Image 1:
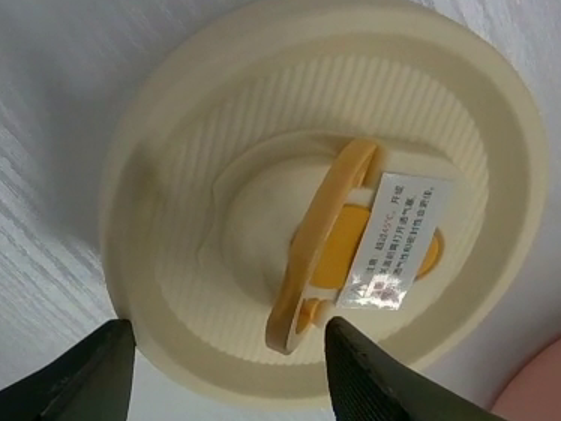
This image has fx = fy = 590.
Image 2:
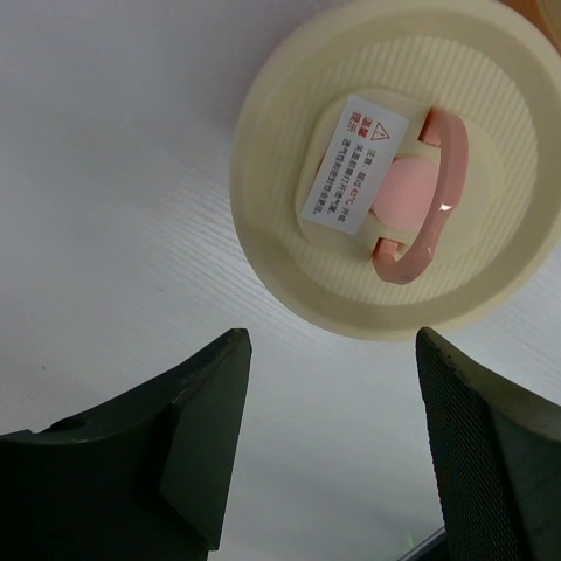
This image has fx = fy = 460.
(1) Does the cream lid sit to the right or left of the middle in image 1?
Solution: left
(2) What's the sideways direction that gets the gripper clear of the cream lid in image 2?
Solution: left
